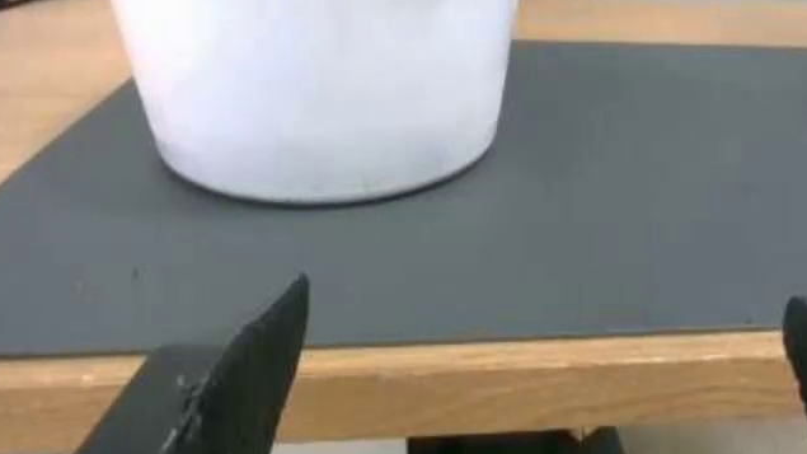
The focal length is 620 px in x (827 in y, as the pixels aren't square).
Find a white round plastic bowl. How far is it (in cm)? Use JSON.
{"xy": [317, 36], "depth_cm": 25.8}
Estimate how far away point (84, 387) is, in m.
0.206
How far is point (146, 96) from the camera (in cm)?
30.2
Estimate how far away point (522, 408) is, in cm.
23.0
